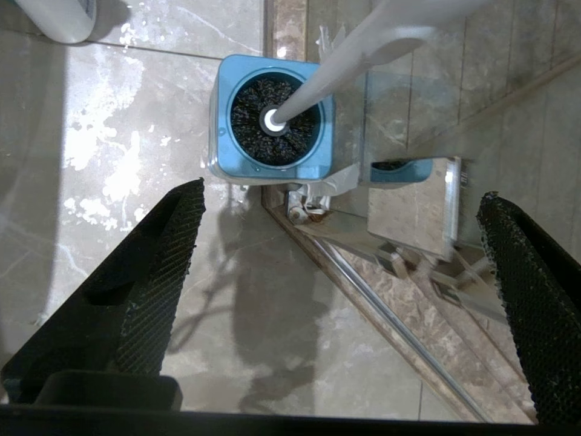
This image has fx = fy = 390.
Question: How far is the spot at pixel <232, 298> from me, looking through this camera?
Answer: Around 51 cm.

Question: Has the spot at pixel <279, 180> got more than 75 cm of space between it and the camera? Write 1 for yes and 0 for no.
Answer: 0

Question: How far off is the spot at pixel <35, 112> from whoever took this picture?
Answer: Around 44 cm.

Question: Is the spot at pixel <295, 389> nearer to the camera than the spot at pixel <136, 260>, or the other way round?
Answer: The spot at pixel <136, 260>.

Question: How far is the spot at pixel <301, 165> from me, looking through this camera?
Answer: Around 34 cm.

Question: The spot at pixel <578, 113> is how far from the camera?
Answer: Around 59 cm.

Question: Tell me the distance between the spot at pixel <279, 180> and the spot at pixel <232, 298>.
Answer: Around 23 cm.

